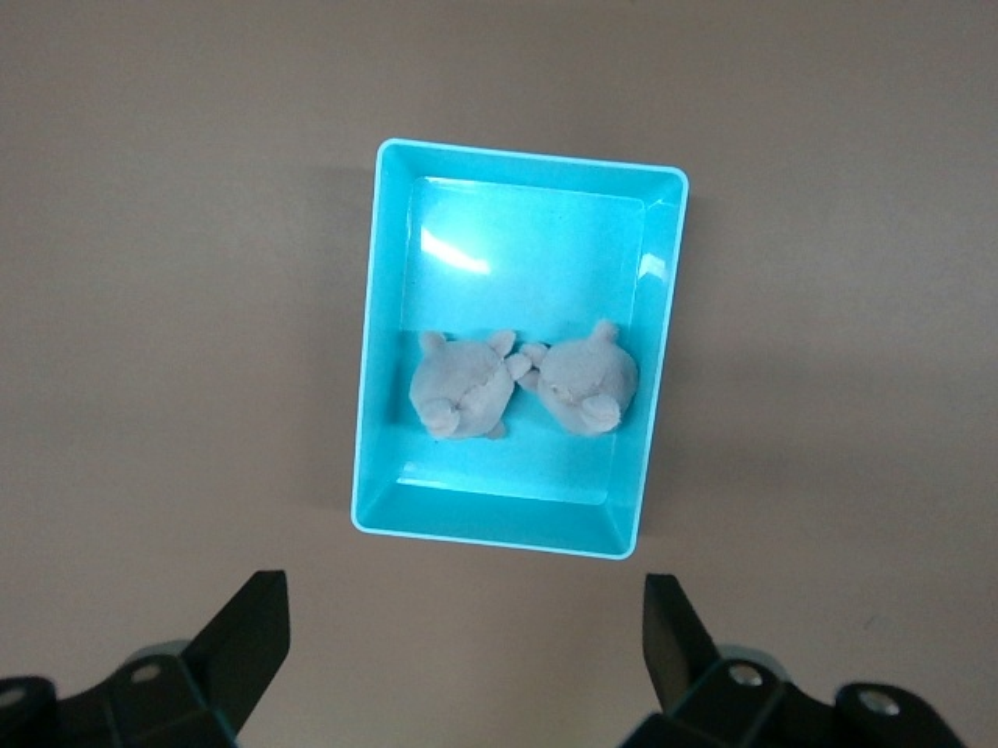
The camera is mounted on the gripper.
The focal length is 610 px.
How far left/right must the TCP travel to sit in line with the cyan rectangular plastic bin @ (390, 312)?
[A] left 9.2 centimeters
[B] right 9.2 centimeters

A

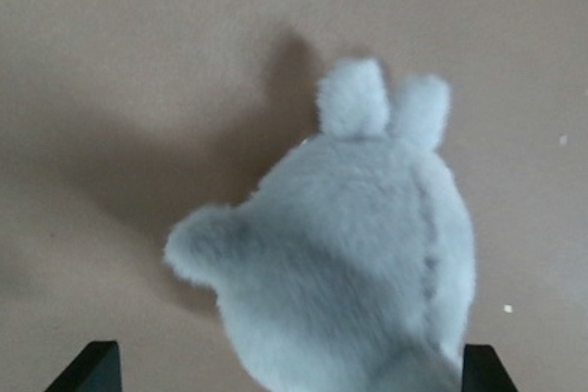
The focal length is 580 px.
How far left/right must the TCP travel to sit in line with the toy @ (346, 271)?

Right 1.5 centimeters

